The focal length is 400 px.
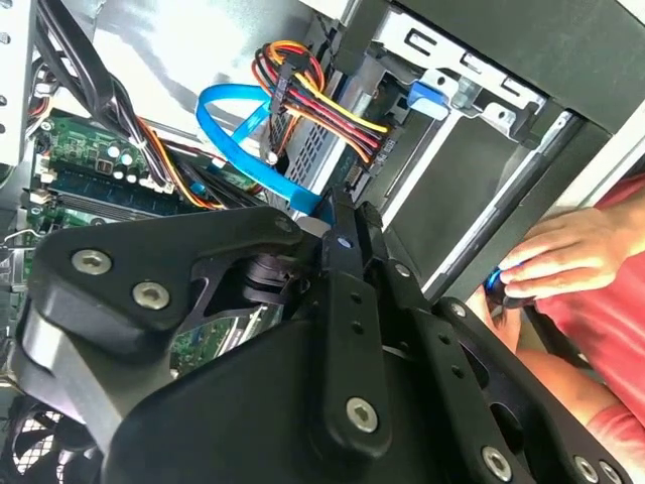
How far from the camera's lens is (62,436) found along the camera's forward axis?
31.7cm

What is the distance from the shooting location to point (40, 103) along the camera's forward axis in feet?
0.79

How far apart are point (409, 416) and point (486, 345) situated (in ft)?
0.13

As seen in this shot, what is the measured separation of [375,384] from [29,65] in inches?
5.63

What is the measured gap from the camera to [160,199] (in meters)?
0.31

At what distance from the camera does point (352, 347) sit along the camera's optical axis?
0.07 metres

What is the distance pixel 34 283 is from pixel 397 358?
7.1 centimetres

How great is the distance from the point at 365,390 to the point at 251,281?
51 mm

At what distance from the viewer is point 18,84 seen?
12.6 cm

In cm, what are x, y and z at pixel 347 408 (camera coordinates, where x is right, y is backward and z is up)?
(0.4, -6.2, -2.6)

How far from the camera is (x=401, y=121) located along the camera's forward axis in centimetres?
17.3

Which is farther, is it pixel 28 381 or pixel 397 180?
pixel 397 180

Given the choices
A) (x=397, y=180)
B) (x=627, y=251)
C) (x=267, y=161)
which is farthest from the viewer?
(x=627, y=251)

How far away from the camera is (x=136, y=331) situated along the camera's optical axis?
6.4 cm

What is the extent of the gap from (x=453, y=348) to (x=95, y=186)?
28.2cm

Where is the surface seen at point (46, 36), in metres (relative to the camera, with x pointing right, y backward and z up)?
(-0.110, -0.159, 0.082)

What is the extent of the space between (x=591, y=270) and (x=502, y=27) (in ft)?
1.20

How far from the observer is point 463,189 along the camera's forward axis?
0.776 feet

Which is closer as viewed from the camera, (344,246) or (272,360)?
(272,360)

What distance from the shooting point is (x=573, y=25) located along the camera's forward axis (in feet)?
0.46

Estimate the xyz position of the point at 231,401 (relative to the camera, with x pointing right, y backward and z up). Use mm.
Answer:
(-14, -62, -25)

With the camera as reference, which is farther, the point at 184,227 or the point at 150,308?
the point at 184,227

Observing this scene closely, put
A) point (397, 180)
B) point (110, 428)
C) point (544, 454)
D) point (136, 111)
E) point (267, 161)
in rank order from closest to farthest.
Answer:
1. point (110, 428)
2. point (544, 454)
3. point (397, 180)
4. point (267, 161)
5. point (136, 111)
